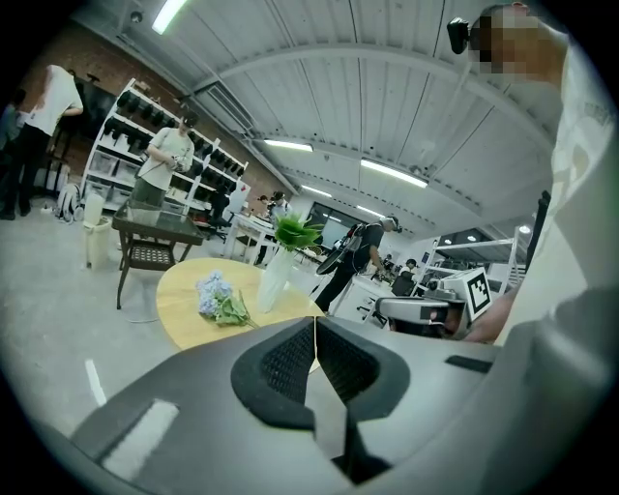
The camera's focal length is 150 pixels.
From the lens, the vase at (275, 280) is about 0.41 meters away.
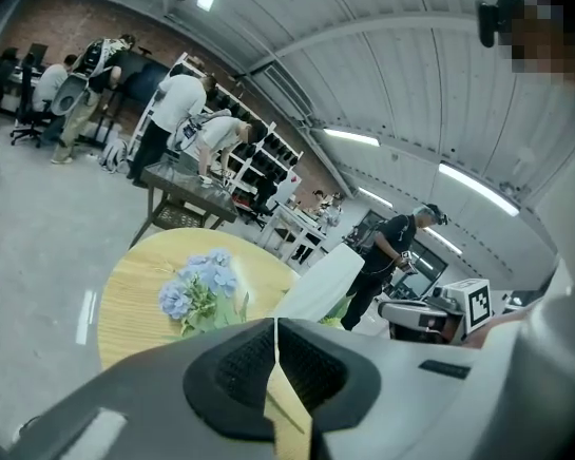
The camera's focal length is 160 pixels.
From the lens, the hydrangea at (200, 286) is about 0.16 meters away.
